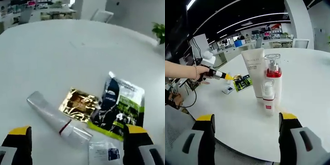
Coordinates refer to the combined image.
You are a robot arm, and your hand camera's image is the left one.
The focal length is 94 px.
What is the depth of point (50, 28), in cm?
47.5
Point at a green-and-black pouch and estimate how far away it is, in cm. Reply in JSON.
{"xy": [120, 106], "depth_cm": 17.9}
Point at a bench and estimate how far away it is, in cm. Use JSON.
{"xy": [33, 53], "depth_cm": 28.0}
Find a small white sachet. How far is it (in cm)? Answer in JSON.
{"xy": [102, 155], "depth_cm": 11.9}
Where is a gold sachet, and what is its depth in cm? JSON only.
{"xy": [78, 104], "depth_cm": 17.8}
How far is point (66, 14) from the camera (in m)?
2.591
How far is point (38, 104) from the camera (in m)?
0.143
